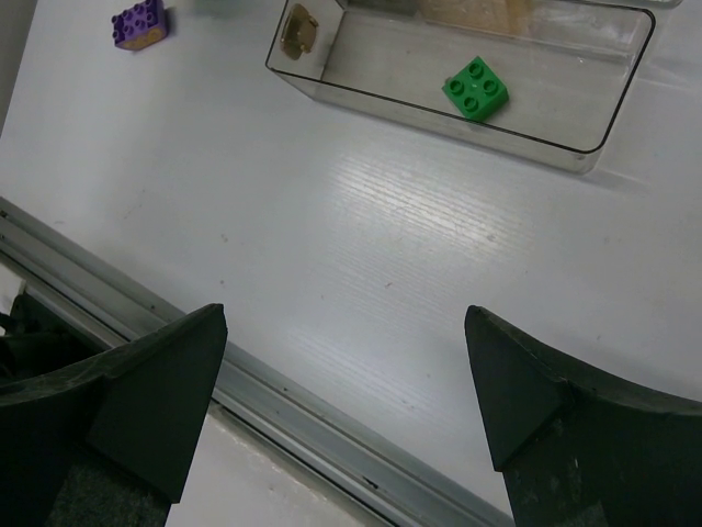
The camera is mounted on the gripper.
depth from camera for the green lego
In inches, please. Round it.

11

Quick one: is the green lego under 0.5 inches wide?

no

